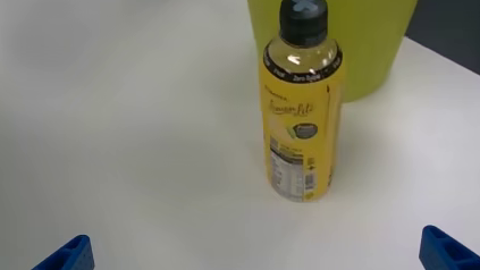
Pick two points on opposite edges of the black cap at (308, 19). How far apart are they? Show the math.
Physical size ≈ 2.9 cm
Endpoints: (279, 19), (327, 19)
Size in the image = 327 - 279 = 48 px
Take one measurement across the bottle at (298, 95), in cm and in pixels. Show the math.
Physical size ≈ 5.8 cm
Endpoints: (260, 95), (340, 95)
Size in the image = 340 - 260 = 80 px
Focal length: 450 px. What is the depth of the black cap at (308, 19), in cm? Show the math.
Depth = focal length × physical size / size in the image = 450 × 2.9 / 48 = 27.2 cm
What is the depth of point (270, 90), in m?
0.310
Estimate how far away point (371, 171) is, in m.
0.434
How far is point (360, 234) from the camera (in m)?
0.396
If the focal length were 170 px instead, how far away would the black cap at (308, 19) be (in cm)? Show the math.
Depth = focal length × physical size / size in the image = 170 × 2.9 / 48 = 10.3 cm
